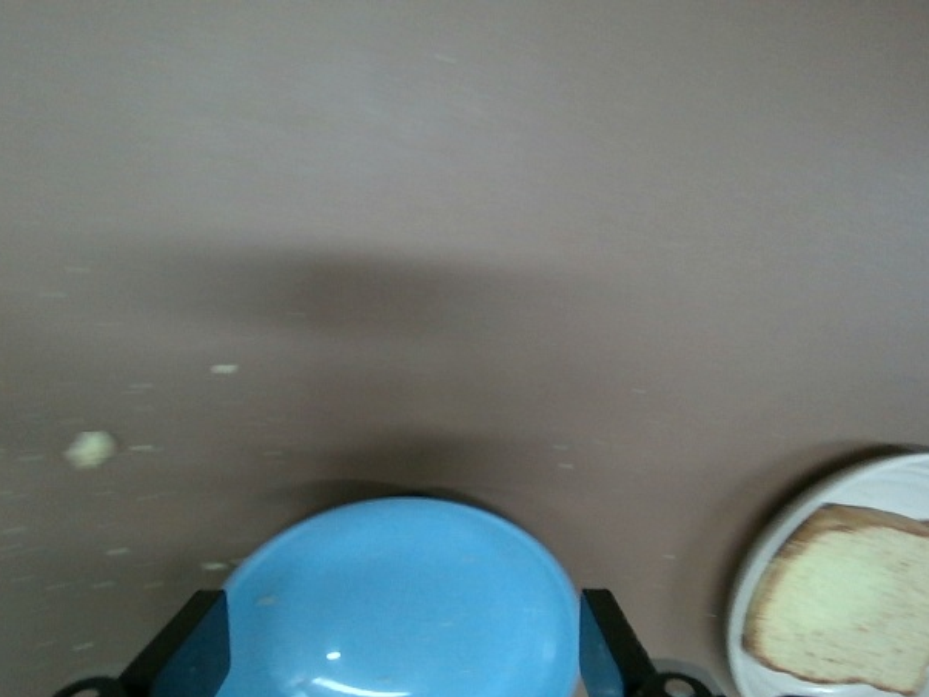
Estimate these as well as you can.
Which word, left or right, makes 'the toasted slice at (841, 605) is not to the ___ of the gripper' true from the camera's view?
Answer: left
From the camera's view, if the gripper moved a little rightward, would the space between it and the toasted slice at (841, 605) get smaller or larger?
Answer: smaller
